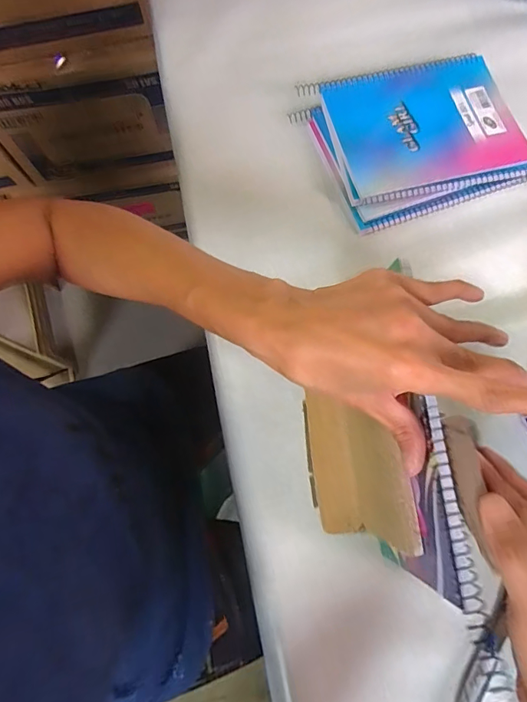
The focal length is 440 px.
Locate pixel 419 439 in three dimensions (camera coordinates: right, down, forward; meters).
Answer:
(0.089, 0.048, 0.263)

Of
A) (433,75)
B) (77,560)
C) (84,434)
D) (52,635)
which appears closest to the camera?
(52,635)

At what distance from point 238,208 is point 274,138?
0.093 metres

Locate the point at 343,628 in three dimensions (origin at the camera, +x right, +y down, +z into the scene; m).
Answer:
(0.064, 0.219, 0.391)

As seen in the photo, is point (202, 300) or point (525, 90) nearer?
point (202, 300)

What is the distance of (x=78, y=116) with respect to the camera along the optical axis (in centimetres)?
70.5

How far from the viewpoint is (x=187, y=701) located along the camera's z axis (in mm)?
1135

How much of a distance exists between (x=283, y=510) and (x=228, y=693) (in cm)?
96.7

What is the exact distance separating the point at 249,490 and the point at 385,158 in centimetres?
36.0

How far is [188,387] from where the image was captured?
1.885 ft

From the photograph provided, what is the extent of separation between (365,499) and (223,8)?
1.893 ft

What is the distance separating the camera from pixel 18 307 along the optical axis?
51.79 inches

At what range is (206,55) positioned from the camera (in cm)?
48.3

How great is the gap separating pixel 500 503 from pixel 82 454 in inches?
10.72

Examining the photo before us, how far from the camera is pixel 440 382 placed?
0.224 metres

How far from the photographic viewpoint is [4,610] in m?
0.227

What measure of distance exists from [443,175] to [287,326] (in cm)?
30.8

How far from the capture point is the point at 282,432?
418mm

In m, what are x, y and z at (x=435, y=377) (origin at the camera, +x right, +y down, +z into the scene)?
(0.084, 0.011, 0.223)

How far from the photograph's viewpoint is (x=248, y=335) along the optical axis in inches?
10.51

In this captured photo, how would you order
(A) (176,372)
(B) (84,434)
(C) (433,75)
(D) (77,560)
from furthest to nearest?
(A) (176,372), (C) (433,75), (B) (84,434), (D) (77,560)

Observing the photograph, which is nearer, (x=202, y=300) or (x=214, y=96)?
(x=202, y=300)

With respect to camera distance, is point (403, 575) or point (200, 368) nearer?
point (403, 575)
